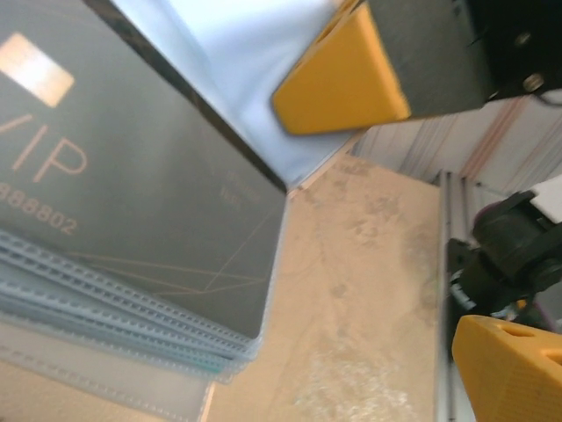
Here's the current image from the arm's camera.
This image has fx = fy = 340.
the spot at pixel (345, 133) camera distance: 12.0 centimeters
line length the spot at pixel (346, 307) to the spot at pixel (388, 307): 5.4 centimeters
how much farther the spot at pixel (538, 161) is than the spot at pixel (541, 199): 26.8 centimeters
